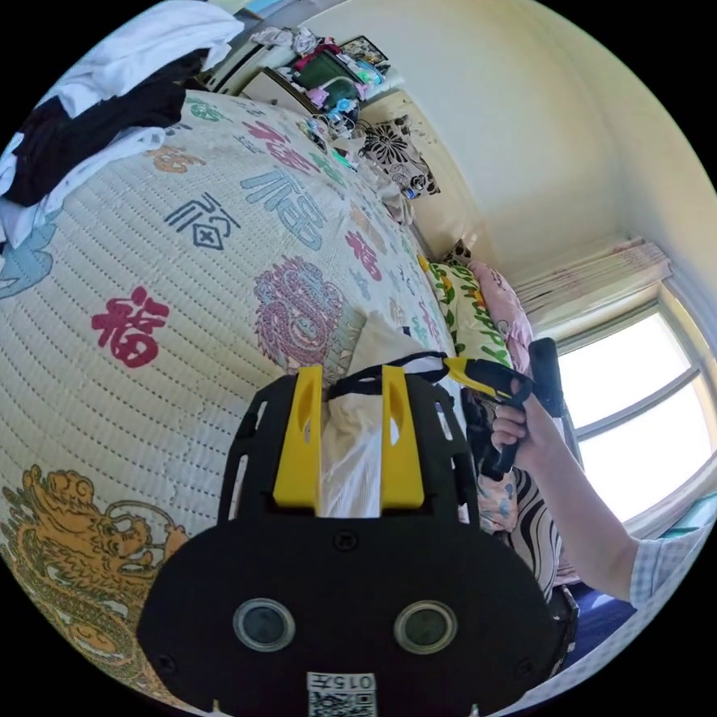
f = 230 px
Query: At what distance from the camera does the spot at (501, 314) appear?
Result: That's 142.2 centimeters.
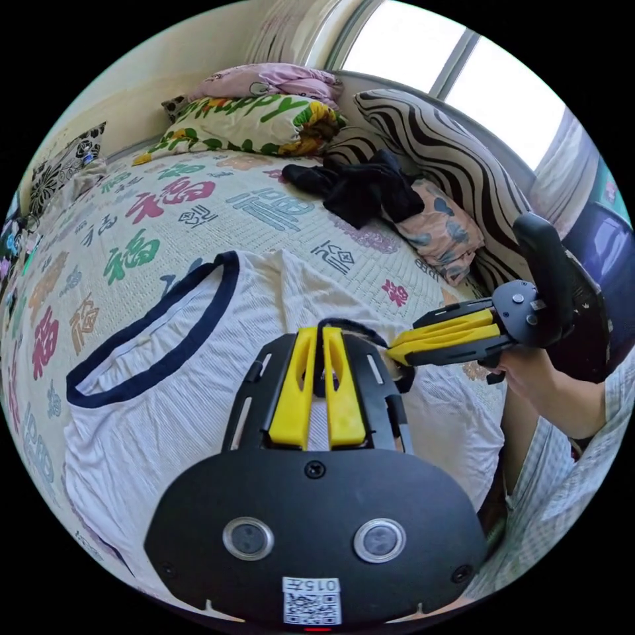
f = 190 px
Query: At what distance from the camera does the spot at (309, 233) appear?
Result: That's 35.5 centimeters.
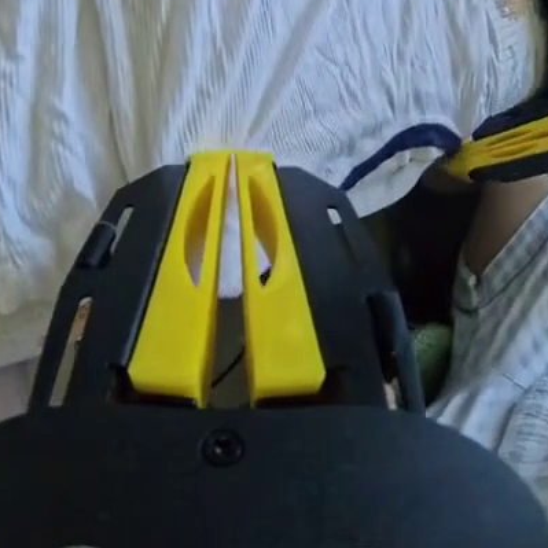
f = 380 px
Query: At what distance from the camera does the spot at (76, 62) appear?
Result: That's 15.3 centimeters.
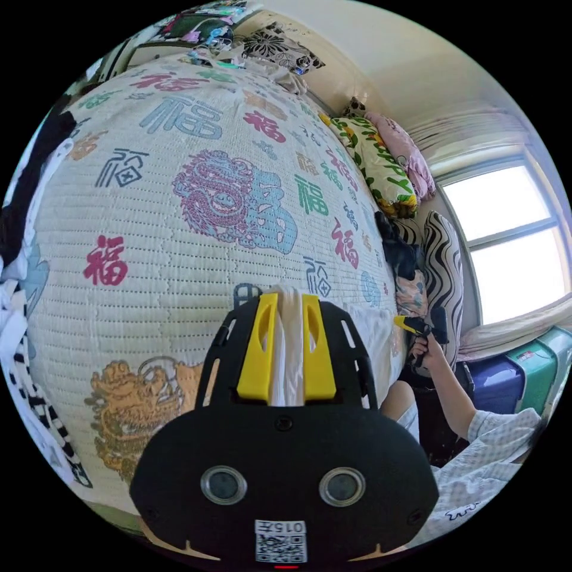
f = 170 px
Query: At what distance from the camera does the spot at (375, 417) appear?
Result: That's 4.5 centimeters.
